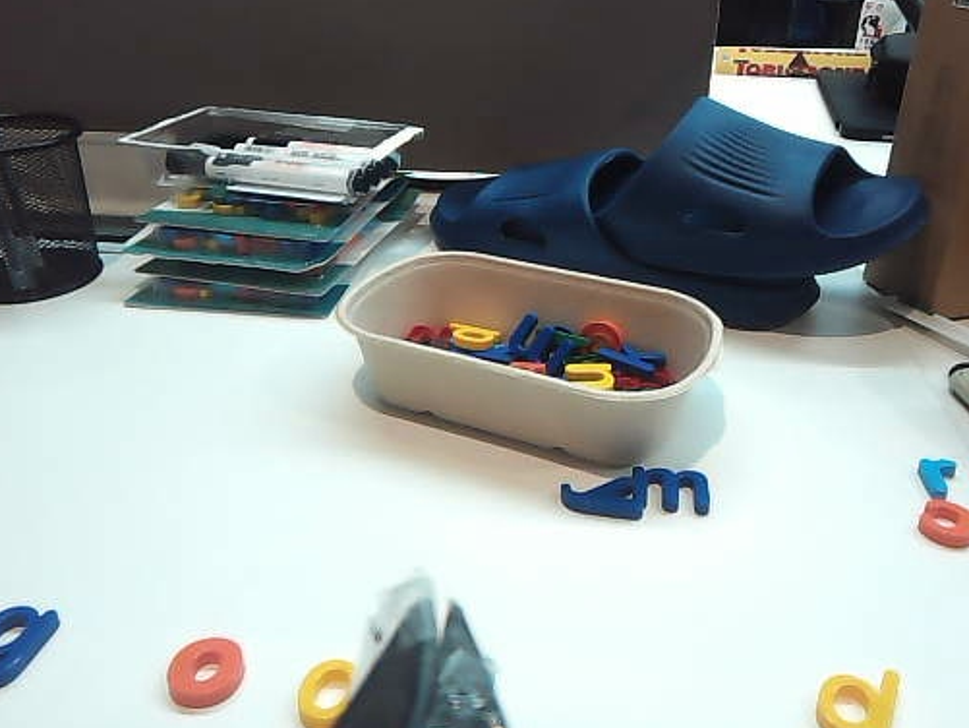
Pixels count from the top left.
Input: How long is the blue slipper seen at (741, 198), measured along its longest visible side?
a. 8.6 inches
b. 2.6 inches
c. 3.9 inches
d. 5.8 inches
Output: d
